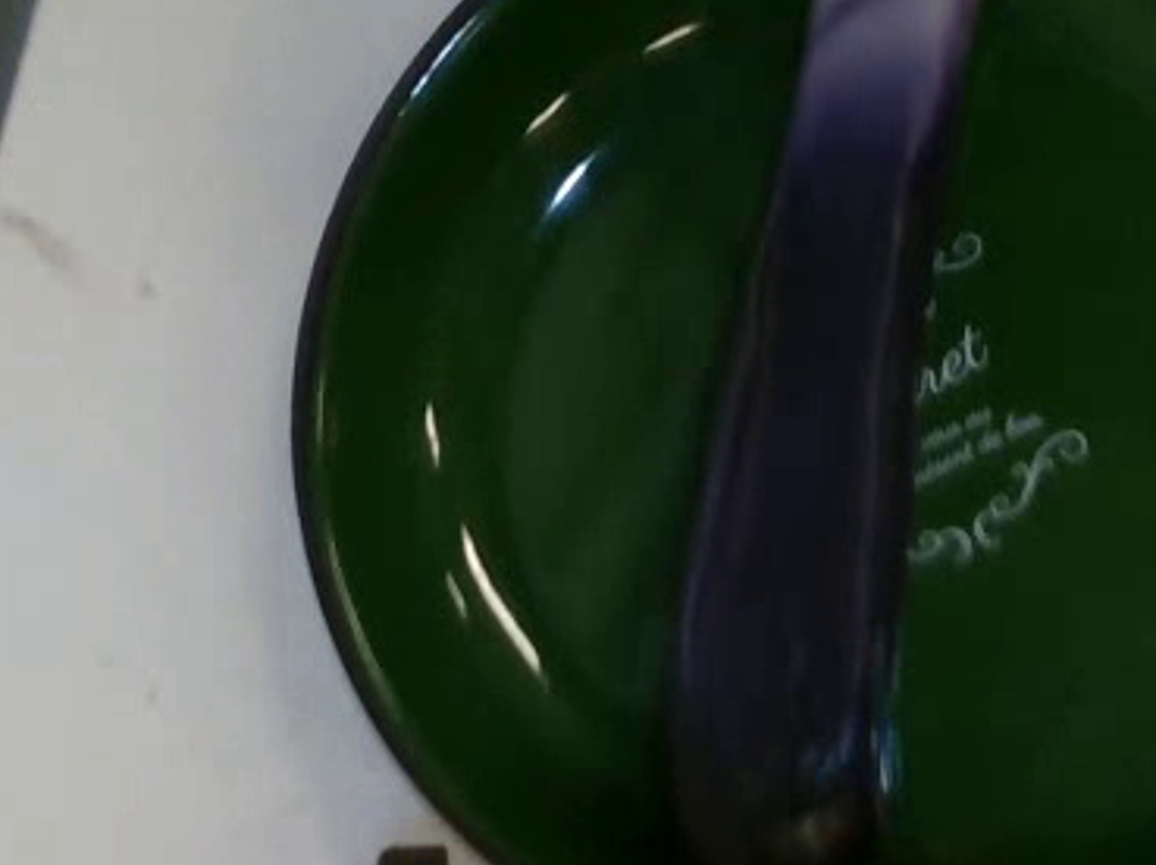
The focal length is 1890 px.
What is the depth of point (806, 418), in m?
0.347
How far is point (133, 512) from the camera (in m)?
0.420
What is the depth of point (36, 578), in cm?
42.4
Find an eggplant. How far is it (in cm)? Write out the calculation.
Pixel: (781, 722)
Edges: (733, 349), (916, 369)
Span in pixels = sqrt((916 - 733)^2 + (369 - 349)^2) = 184 px
Real span: about 3.4 cm
Depth = focal length * real span / span in pixels = 1890 * 3.4 / 184 = 34.9 cm
